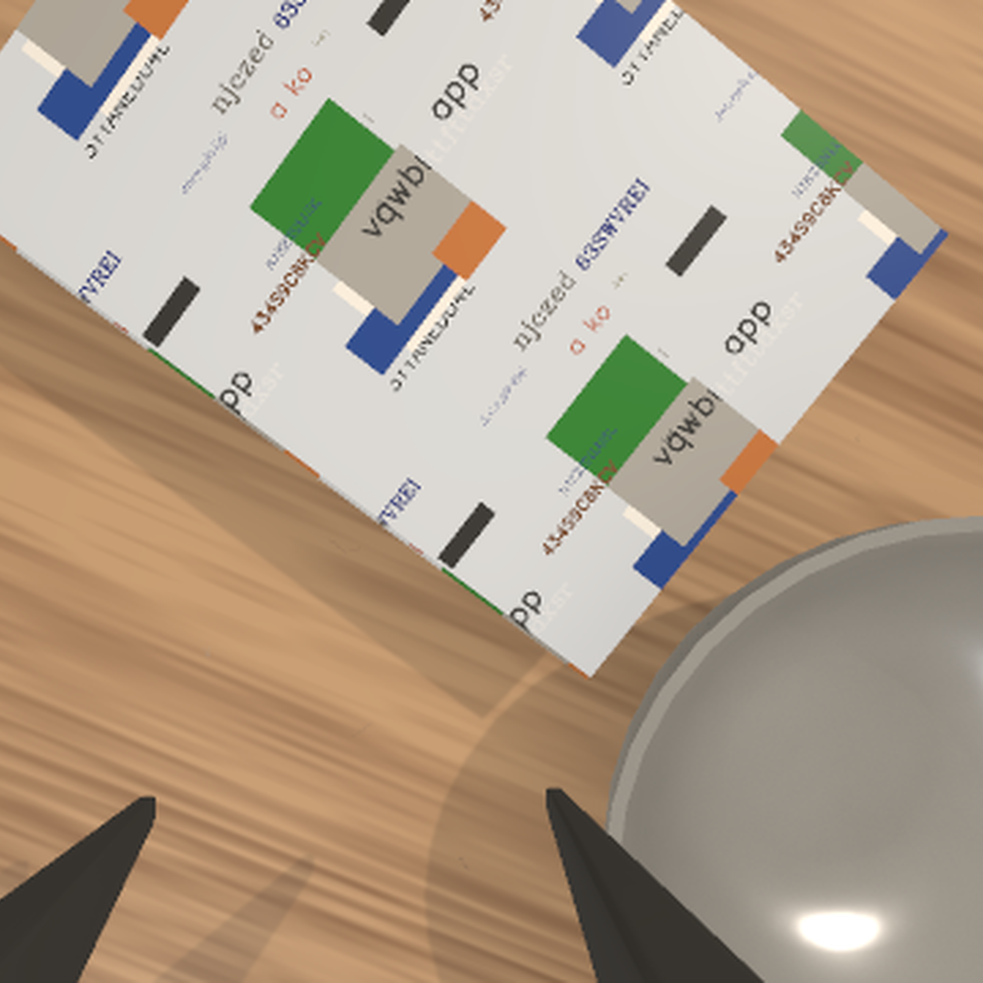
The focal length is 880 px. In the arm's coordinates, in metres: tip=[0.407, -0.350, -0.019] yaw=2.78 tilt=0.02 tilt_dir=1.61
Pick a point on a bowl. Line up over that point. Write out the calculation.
Bowl: at (965, 765)
Where the gripper would land: (365, 667)
Error right in the picture ~ 0.154 m
Error up in the picture ~ -0.027 m
Picture right, in the arm's axes = (cos(yaw), sin(yaw)) = (cos(2.78), sin(2.78)) = (-0.935, 0.354)
Picture up, in the arm's axes = (-sin(yaw), cos(yaw)) = (-0.354, -0.935)
Move = error right * picture right + error up * picture up = 0.154 * (-0.935, 0.354) + (-0.027) * (-0.354, -0.935) = (-0.134, 0.080) m
Goal = tip + move = (0.407, -0.350) + (-0.134, 0.080) = (0.273, -0.270) m
Length of the move = sqrt((-0.134)**2 + 0.080**2) = 0.156 m
Lined up to begin with (within 0.02 m)? 0.156 >= 0.02, so no
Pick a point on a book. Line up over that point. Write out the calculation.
Book: at (454, 260)
Where the gripper would land: (365, 667)
Error right in the picture ~ 0.021 m
Error up in the picture ~ 0.097 m
Picture right, in the arm's axes = (cos(yaw), sin(yaw)) = (cos(2.78), sin(2.78)) = (-0.935, 0.354)
Picture up, in the arm's axes = (-sin(yaw), cos(yaw)) = (-0.354, -0.935)
Move = error right * picture right + error up * picture up = 0.021 * (-0.935, 0.354) + 0.097 * (-0.354, -0.935) = (-0.054, -0.083) m
Goal = tip + move = (0.407, -0.350) + (-0.054, -0.083) = (0.353, -0.433) m
Length of the move = sqrt((-0.054)**2 + (-0.083)**2) = 0.099 m
Lined up to begin with (within 0.02 m)? 0.099 >= 0.02, so no
